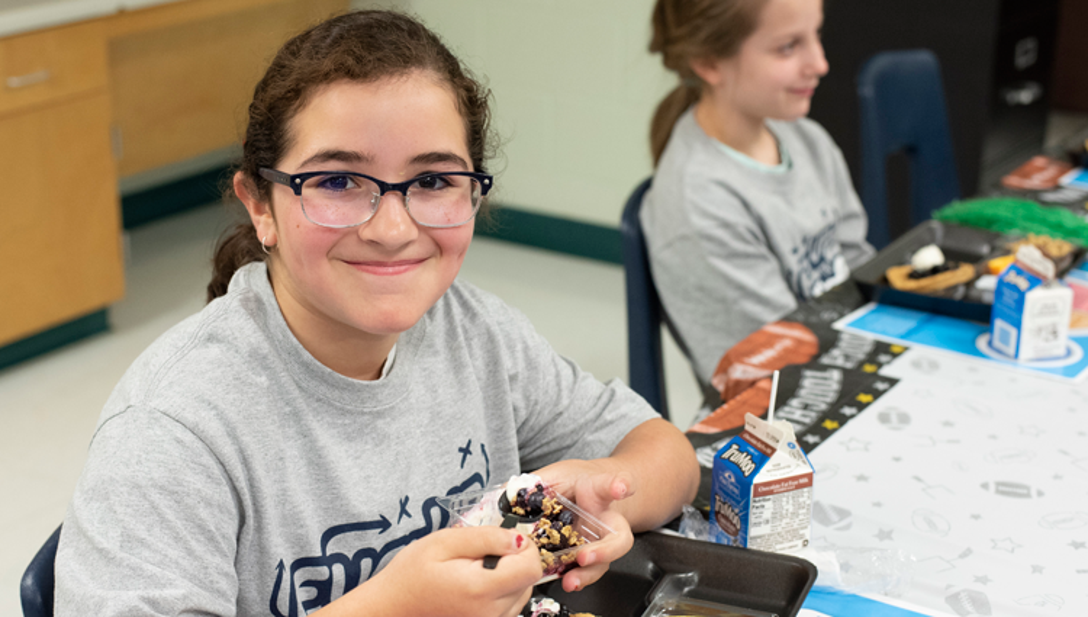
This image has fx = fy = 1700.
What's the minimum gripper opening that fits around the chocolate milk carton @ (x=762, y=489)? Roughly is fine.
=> Around 0.06m
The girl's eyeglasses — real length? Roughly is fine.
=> Around 0.14m
